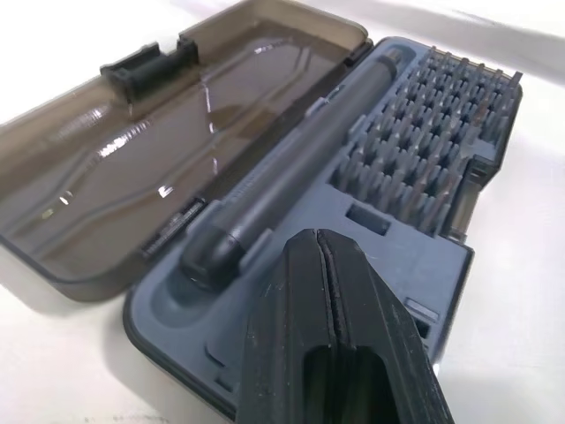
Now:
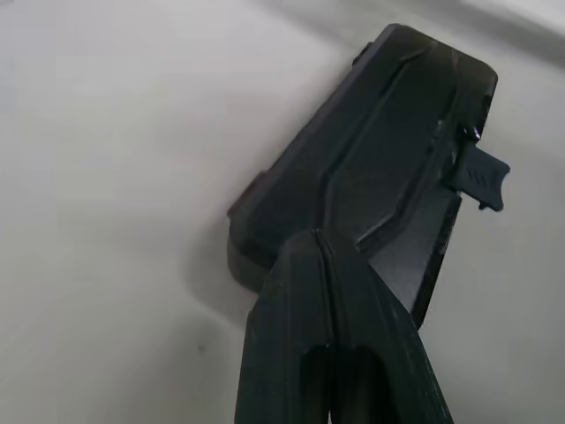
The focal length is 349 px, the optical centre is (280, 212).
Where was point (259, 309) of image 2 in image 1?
on the gripper
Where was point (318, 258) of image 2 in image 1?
on the gripper
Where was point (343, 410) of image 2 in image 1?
on the gripper
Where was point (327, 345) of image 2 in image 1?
on the gripper
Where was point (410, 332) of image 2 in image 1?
on the gripper
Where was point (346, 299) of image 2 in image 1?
on the gripper
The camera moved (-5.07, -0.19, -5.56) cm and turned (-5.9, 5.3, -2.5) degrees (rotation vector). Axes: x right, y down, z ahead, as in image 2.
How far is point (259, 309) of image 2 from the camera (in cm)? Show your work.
Match in image 1: it moves with the camera, so can't triangulate
Estimated depth ≈ 6.5 cm
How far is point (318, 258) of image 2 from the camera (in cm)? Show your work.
Match in image 1: it moves with the camera, so can't triangulate
Estimated depth ≈ 7.4 cm
